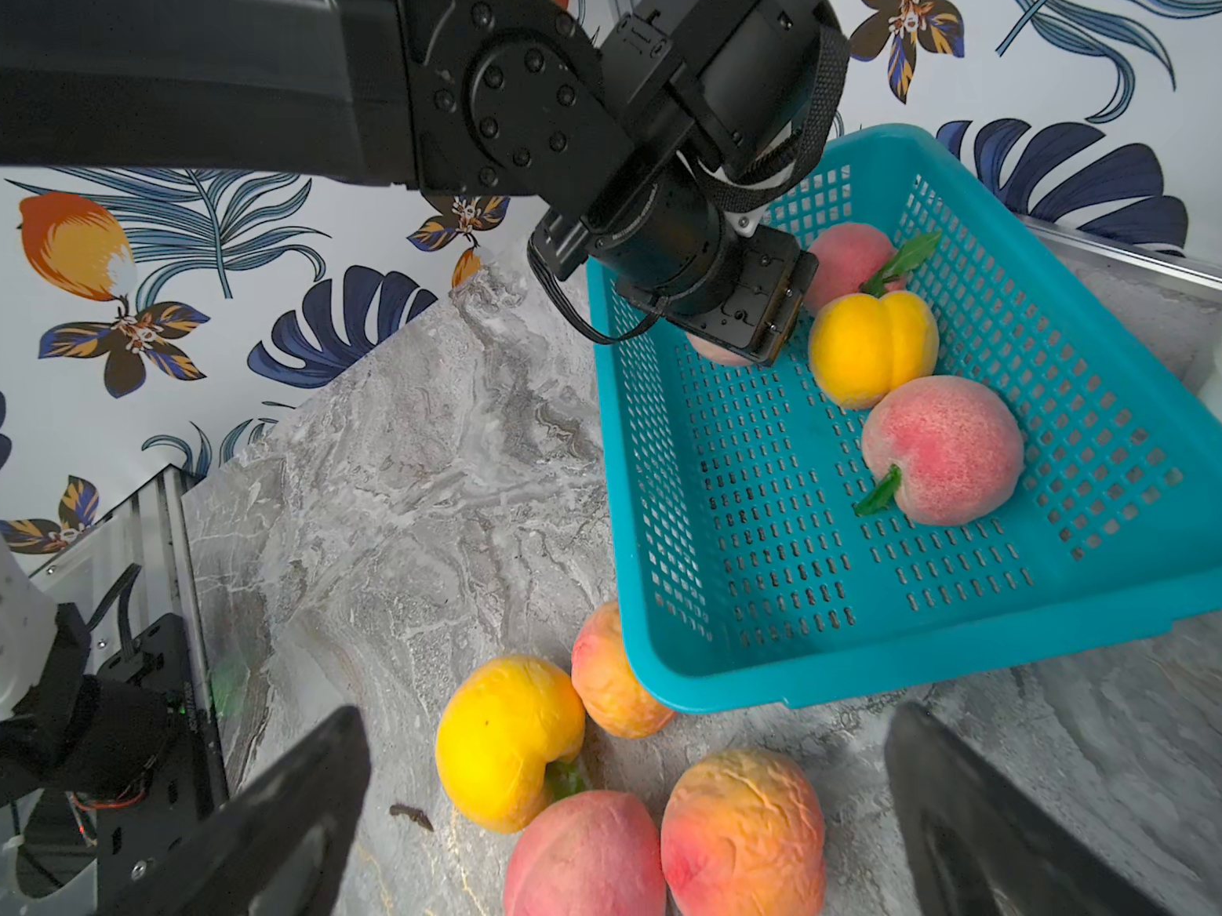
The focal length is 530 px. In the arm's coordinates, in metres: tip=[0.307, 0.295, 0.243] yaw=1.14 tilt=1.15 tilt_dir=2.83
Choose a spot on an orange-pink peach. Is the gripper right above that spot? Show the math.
Orange-pink peach: pixel (743, 830)
Where the gripper would land: (728, 822)
Offset right in the image ≈ 0.005 m
Offset up in the image ≈ -0.002 m
Image right, in the arm's axes = (cos(yaw), sin(yaw)) = (cos(1.14), sin(1.14)) = (0.418, 0.909)
Image up, in the arm's axes = (-sin(yaw), cos(yaw)) = (-0.909, 0.418)
Move = offset right · image right + offset up · image up = 0.005 · (0.418, 0.909) + (-0.002) · (-0.909, 0.418) = (0.004, 0.004) m
New position = tip + move = (0.307, 0.295) + (0.004, 0.004) = (0.311, 0.299) m
Length of the move = √(0.004² + 0.004²) = 0.006 m
Lined up (within 0.02 m)? 0.006 < 0.02, so yes
